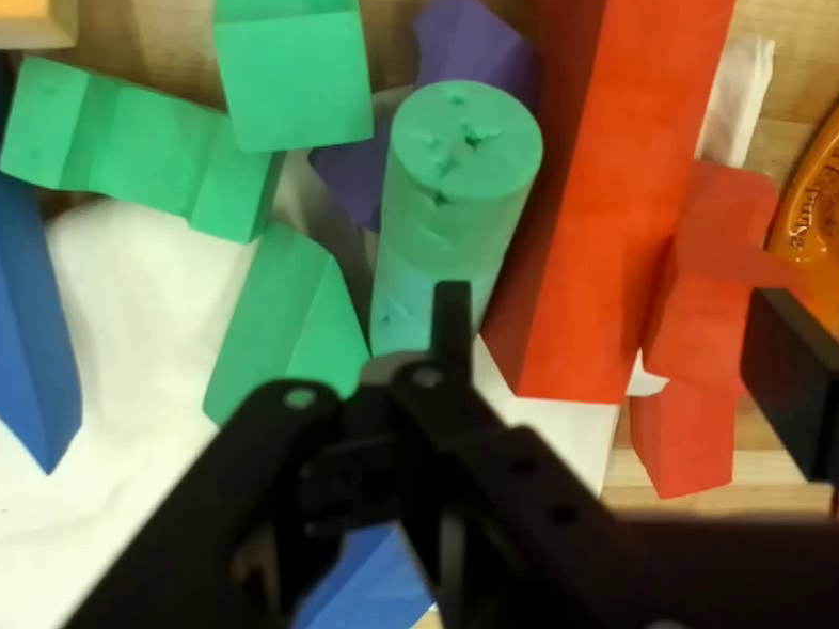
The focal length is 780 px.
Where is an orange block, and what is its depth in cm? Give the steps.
Location: (683, 419)
Endpoints: (632, 439), (734, 439)
Size in pixels = 734 - 632 = 102 px
Actual size ~ 4.8 cm
Distance = focal length * actual size / size in pixels = 780 * 4.8 / 102 = 36.7 cm
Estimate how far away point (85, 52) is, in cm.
25.8
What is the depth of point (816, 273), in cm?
33.4
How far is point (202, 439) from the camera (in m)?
0.31
